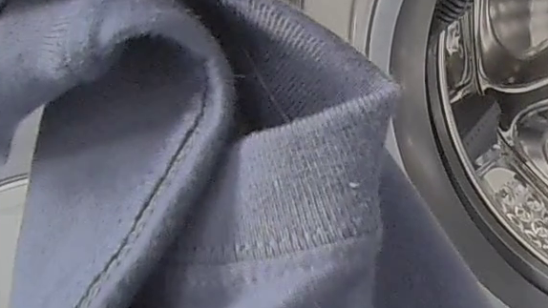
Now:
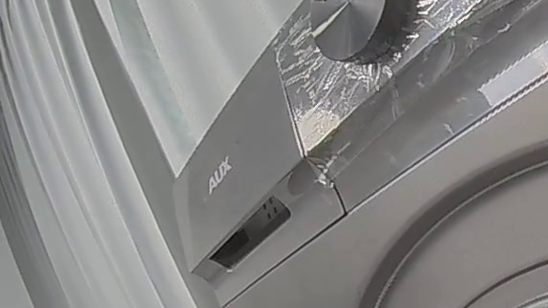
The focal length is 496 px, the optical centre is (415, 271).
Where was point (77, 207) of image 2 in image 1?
hidden
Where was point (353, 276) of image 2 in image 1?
out of view
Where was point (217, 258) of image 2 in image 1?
out of view
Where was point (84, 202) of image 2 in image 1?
out of view
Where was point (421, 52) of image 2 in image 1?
out of view
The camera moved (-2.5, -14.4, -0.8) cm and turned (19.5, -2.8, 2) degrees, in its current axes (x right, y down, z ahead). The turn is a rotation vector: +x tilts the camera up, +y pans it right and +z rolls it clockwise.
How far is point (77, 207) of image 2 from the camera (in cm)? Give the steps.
Same point in image 1: hidden, so can't triangulate
Depth by eye ≈ 170.4 cm
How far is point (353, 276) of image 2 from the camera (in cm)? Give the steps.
Same point in image 1: out of view, so can't triangulate
Depth by eye ≈ 30.5 cm
